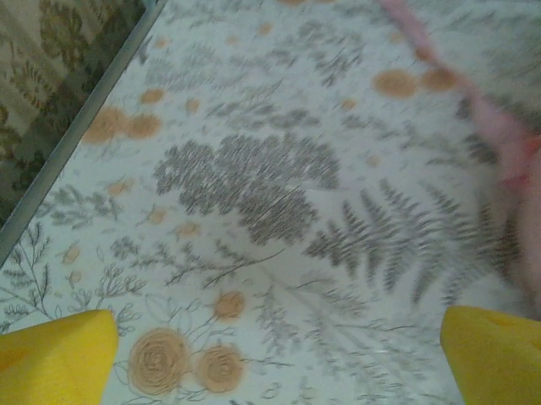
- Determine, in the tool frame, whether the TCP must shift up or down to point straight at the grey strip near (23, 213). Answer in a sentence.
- In the end effector's frame, pointing straight at the grey strip near (23, 213) requires the gripper to move down.
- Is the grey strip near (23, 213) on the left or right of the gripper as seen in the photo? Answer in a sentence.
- The side of the gripper that the grey strip near (23, 213) is on is the left.
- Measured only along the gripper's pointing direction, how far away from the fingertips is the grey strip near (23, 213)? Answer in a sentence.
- Along the gripper's pointing direction, the grey strip near (23, 213) lies ahead of the fingertips by 171 mm.
